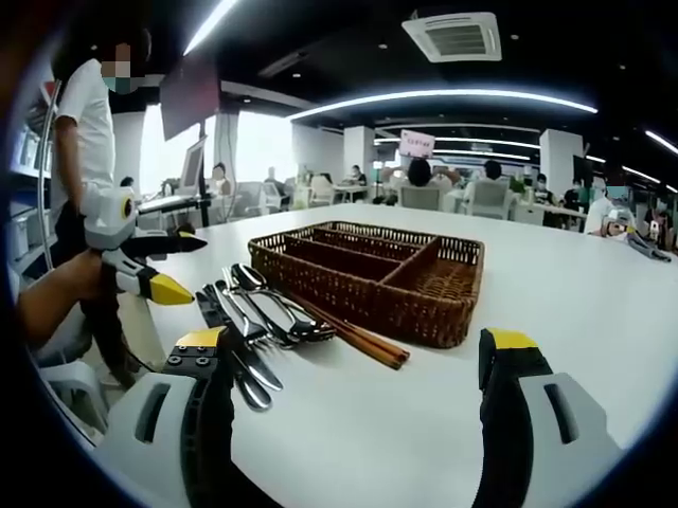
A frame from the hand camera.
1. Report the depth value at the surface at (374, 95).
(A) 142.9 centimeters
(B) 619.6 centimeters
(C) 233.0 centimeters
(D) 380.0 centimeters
D
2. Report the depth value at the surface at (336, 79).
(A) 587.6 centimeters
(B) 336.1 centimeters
B
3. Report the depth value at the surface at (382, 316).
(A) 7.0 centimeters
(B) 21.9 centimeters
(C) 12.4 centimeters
B
